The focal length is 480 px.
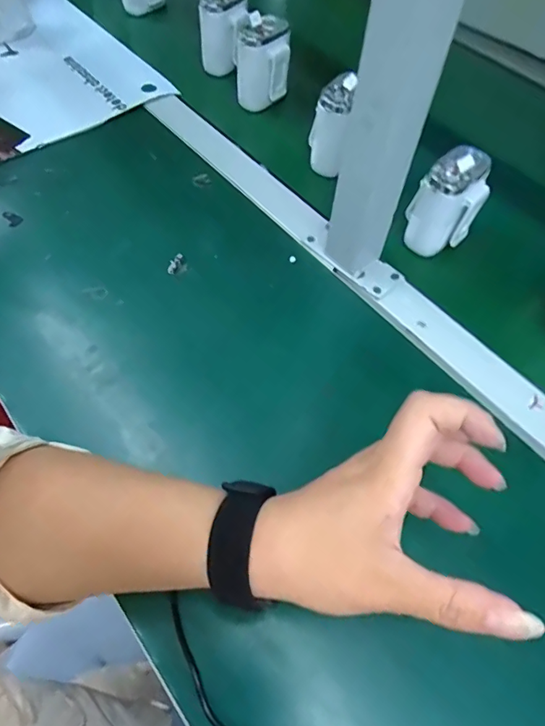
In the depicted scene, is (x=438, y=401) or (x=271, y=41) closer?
(x=438, y=401)

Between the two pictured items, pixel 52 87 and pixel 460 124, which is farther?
pixel 460 124

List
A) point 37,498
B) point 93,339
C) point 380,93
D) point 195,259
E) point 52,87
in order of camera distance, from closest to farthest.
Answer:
point 37,498, point 380,93, point 93,339, point 195,259, point 52,87

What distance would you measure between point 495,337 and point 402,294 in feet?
2.253

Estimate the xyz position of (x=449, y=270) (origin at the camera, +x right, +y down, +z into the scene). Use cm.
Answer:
(39.2, -20.5, 107.2)

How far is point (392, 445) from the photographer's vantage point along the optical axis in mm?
226

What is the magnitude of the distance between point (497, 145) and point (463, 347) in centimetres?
69.6

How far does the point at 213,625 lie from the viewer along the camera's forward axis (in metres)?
0.318

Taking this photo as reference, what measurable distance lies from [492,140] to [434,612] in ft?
3.116

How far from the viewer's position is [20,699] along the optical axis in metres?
0.230

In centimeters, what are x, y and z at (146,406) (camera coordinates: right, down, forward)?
(-10.0, 3.5, 37.9)

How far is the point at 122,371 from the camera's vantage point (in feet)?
1.274

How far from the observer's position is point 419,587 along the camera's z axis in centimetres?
20.5

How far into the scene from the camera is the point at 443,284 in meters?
1.081

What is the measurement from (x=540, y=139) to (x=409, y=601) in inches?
37.37

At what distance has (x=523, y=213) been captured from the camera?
3.114 feet

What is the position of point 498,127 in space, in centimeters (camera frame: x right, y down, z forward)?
(42.3, -44.1, 90.0)

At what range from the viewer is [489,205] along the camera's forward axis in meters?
0.989

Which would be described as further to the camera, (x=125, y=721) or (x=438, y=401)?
(x=125, y=721)

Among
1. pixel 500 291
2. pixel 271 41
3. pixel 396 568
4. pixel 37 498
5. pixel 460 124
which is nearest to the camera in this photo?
pixel 396 568

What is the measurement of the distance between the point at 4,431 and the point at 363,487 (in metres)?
0.225

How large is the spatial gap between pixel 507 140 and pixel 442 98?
14.7 centimetres

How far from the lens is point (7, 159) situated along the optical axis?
51.5 centimetres
